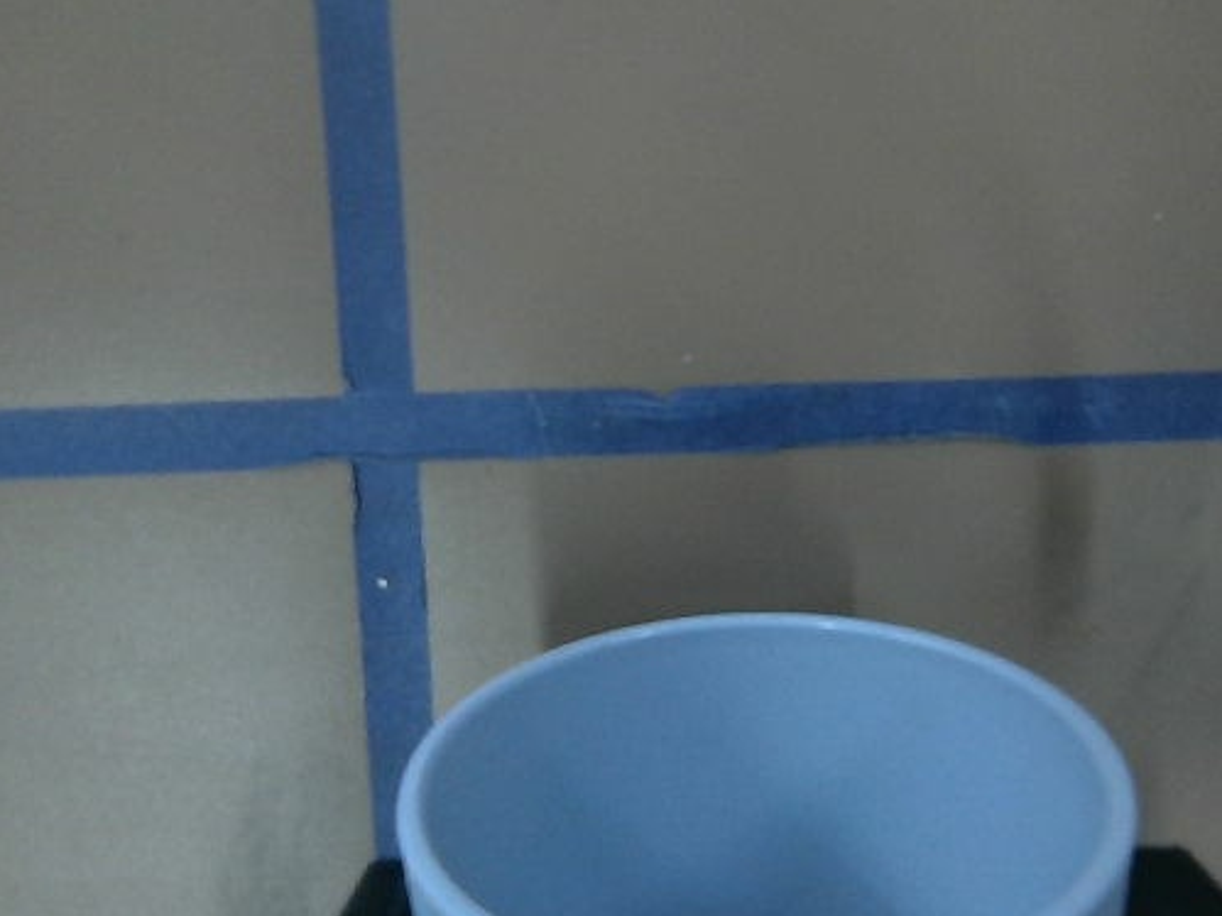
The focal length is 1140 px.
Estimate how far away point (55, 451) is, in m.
0.16
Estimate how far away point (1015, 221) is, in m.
0.16
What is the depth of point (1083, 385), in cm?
16.1
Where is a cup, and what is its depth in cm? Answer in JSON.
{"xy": [755, 831], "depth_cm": 14.9}
